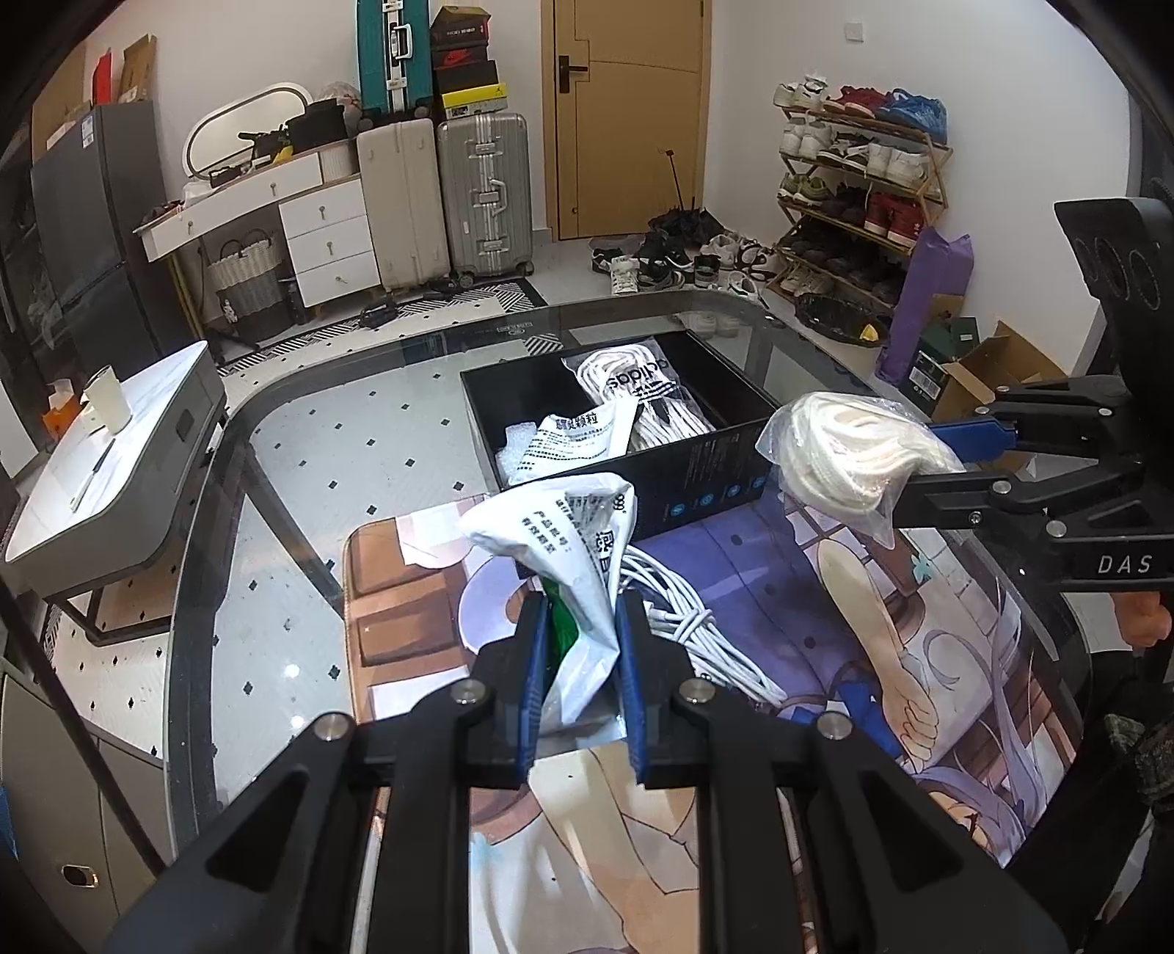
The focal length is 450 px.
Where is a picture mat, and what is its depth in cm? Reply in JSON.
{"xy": [844, 646], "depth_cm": 21.9}
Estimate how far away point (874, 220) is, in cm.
108.7
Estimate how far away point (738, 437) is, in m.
0.243
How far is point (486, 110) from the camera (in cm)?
126.5
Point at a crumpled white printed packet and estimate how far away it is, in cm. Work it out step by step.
Location: (569, 544)
Endpoints: (535, 481), (613, 671)
Span in the image = sqrt((613 - 535)^2 + (671 - 481)^2) = 205 px
Physical span: about 5.2 cm
Distance = focal length * physical span / span in the image = 450 * 5.2 / 205 = 11.4 cm
